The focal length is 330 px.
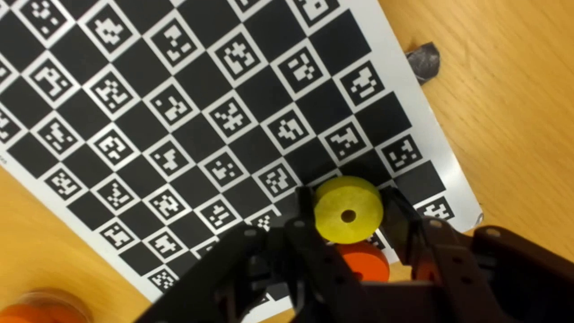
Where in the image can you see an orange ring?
(367,262)

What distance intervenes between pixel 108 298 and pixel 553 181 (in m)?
0.28

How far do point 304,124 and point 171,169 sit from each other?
73 mm

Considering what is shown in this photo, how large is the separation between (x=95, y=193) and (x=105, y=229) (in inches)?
0.94

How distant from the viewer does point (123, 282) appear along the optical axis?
0.21 meters

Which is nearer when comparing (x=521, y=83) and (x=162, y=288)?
(x=521, y=83)

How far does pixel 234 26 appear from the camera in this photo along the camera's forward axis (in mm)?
140

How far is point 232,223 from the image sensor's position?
183 mm

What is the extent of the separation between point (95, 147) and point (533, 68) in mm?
223

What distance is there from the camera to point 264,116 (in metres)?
0.16

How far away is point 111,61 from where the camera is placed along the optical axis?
149mm

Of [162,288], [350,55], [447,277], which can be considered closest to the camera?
[447,277]

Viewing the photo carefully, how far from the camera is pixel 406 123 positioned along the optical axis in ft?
0.50

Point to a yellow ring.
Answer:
(349, 199)

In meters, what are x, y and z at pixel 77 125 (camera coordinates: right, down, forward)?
(-0.104, -0.019, 0.163)

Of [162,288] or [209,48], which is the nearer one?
[209,48]

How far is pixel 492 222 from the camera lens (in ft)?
0.65

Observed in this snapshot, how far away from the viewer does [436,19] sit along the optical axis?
6.09 inches

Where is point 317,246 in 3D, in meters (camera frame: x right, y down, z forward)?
(0.009, 0.026, 0.104)
